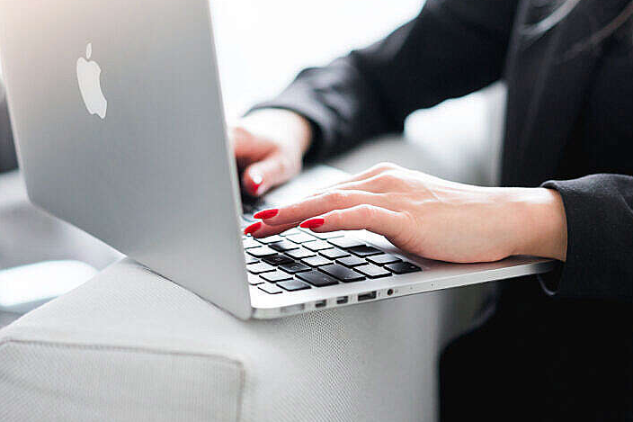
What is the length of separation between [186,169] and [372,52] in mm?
643

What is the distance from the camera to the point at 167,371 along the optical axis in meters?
0.58

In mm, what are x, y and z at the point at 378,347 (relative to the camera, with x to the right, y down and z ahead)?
(48, 107, 720)

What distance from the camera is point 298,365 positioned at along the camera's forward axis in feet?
1.99

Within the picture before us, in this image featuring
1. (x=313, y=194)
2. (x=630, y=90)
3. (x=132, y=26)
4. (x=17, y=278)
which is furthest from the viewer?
(x=17, y=278)

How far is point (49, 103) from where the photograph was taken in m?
0.78

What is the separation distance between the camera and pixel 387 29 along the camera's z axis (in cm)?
219

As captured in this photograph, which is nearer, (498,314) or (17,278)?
(498,314)

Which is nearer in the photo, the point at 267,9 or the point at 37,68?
the point at 37,68

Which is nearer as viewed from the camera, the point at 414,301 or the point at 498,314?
the point at 414,301

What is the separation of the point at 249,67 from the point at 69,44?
4.88 feet

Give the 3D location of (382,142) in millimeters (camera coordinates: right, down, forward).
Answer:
(80, -82, 1096)

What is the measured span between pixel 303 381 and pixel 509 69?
2.13 ft

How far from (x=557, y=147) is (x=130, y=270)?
1.78ft

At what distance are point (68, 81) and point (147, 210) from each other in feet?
0.47

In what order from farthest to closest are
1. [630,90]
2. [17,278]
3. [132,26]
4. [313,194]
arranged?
[17,278], [630,90], [313,194], [132,26]

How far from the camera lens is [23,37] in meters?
0.78

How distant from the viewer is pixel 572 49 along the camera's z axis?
104 cm

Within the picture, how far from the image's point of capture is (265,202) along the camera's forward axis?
2.85 feet

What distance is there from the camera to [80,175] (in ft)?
2.51

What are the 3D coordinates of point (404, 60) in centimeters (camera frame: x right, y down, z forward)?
(11, -19, 115)

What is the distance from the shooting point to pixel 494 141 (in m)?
1.37

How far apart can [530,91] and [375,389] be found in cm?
51
